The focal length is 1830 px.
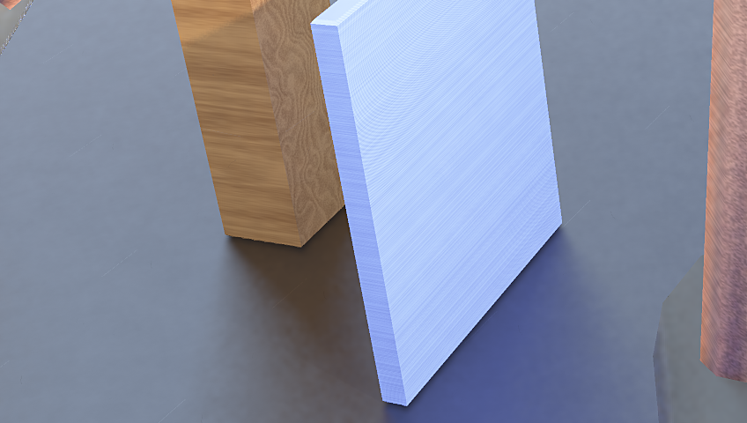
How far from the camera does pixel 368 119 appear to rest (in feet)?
6.74

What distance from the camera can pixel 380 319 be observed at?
2166 mm

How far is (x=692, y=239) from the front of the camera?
8.050ft

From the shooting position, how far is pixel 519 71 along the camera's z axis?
236.5 cm

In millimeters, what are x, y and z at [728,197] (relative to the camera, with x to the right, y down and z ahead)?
(96, -4, 493)

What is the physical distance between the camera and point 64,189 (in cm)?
288.3

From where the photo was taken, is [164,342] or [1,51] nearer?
[1,51]

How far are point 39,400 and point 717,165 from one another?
195.7 cm

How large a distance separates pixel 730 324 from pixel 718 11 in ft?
0.29

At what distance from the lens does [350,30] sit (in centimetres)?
199.8

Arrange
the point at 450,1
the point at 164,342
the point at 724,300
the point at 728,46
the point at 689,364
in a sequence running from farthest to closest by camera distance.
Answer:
the point at 164,342
the point at 450,1
the point at 689,364
the point at 724,300
the point at 728,46

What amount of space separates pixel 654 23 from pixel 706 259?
2597 mm

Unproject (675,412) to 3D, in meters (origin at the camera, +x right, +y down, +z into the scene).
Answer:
(0.089, 0.059, 0.538)

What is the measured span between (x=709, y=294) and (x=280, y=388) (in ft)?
5.92

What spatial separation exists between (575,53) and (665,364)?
247.9 centimetres

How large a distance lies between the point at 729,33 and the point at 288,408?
1.82 meters

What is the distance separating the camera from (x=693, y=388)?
535 mm

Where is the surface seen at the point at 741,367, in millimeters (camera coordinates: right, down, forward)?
(103, 44, 513)

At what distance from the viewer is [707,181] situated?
510 millimetres

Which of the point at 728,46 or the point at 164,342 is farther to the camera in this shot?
the point at 164,342

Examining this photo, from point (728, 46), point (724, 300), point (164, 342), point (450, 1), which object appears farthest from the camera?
point (164, 342)

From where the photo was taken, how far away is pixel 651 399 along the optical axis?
2157 mm
